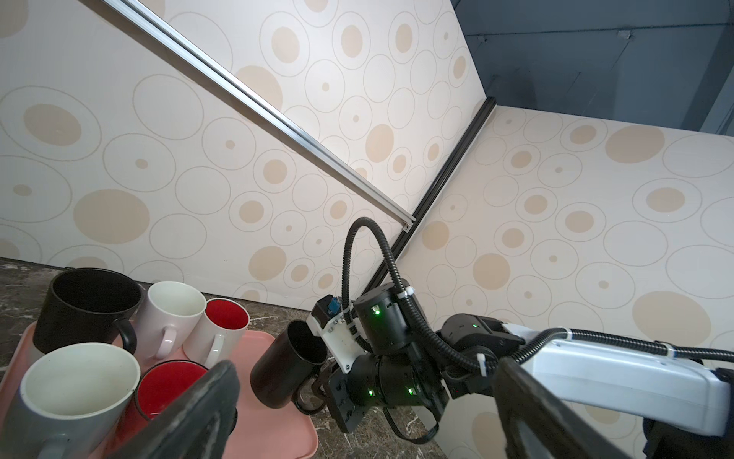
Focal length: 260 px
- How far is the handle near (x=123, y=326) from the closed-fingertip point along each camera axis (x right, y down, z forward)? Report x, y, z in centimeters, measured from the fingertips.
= (-30.0, 6.3, 22.4)
